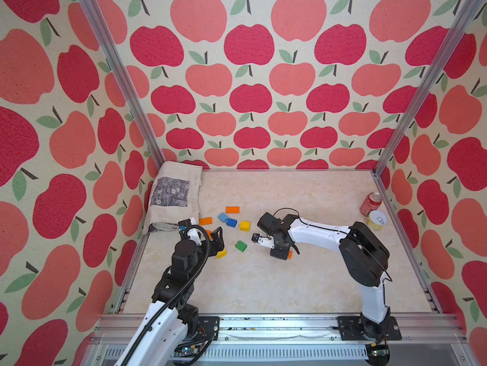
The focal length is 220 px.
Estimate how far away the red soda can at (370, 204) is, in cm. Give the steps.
True span: about 12.7 cm
Endpoints: (362, 215), (379, 192)
Span in pixels = sqrt((379 - 362)^2 + (215 - 192)^2) = 29 px
Depth = focal length * true span / span in pixels = 220 * 12.7 / 29 = 96.3 cm
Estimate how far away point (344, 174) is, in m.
1.228
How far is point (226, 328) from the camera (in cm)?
76.5
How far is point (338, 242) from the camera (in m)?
0.530
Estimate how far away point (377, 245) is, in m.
0.534
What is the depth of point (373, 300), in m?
0.585
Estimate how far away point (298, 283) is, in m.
0.849
